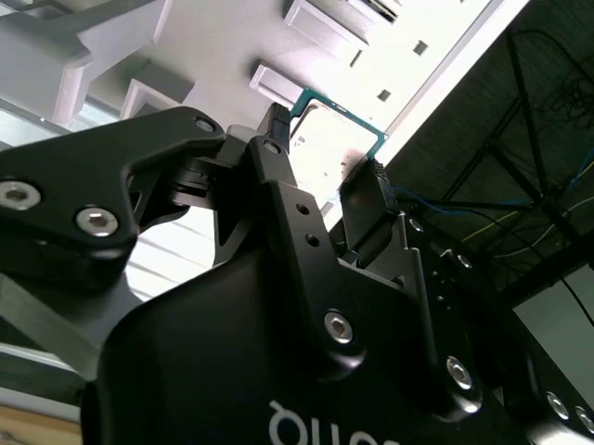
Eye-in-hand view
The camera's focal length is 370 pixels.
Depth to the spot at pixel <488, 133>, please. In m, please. I'd estimate 1.176 metres.
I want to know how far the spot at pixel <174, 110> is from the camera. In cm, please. Maybe 10.6 centimetres.
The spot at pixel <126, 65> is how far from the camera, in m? That's 0.260 metres.
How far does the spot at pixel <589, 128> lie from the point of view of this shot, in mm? Close to 1176 millimetres.
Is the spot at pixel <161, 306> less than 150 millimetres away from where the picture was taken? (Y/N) Y
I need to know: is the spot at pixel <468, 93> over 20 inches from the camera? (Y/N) Y
